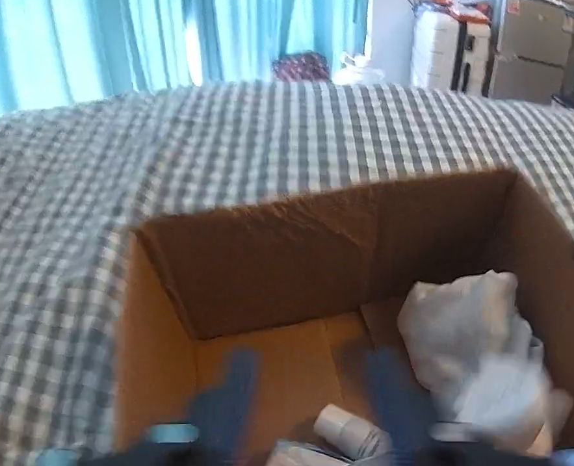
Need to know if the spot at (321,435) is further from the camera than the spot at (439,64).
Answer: nope
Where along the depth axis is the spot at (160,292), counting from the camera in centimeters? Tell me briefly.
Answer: About 19.8 cm from the camera.
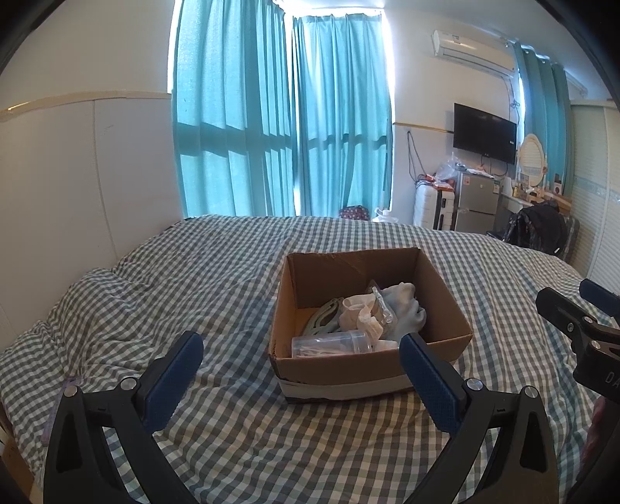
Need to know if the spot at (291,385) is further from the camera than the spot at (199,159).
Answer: nope
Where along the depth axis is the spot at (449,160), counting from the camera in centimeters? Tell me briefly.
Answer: About 162.3 cm from the camera.
